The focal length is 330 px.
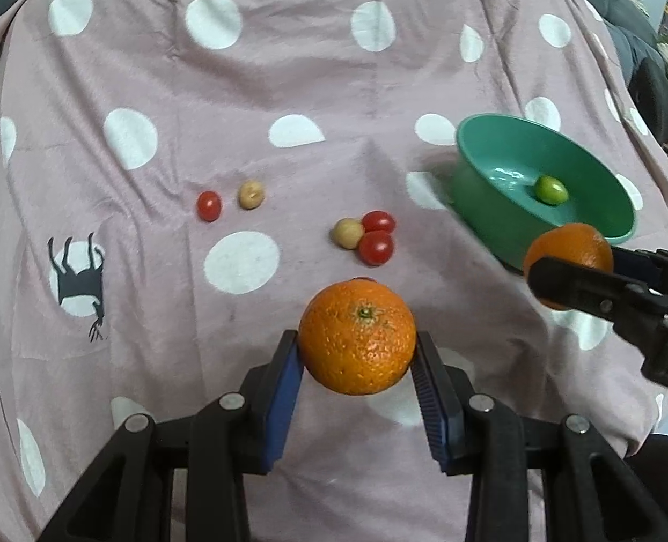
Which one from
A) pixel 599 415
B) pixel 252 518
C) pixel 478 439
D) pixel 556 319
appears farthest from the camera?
pixel 556 319

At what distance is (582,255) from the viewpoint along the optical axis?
111 millimetres

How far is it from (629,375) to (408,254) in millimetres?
238

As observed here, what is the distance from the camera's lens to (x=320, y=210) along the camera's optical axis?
318 mm

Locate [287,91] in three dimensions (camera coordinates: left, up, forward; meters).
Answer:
(0.059, 0.213, 0.350)

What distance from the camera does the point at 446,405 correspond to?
7.7 centimetres

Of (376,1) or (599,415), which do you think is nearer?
(599,415)

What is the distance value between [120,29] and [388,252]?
377 mm

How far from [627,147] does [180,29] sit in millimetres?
700

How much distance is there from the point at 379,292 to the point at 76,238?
0.972 feet

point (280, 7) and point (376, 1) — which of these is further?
point (376, 1)

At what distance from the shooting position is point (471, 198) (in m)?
0.257

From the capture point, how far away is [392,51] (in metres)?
0.366

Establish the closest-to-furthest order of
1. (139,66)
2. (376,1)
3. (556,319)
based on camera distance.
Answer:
(556,319), (139,66), (376,1)

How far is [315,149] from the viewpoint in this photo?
338 millimetres

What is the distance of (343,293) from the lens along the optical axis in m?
0.108

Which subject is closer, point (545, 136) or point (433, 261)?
point (433, 261)

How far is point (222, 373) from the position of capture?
21.3 centimetres

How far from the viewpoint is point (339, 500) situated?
0.143 m

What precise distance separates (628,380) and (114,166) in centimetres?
52.1

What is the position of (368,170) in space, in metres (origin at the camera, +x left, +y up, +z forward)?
(-0.035, 0.105, 0.331)

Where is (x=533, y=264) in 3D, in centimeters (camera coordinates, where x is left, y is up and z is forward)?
(-8.3, 0.2, 12.0)

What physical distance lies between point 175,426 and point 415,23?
1.621 ft
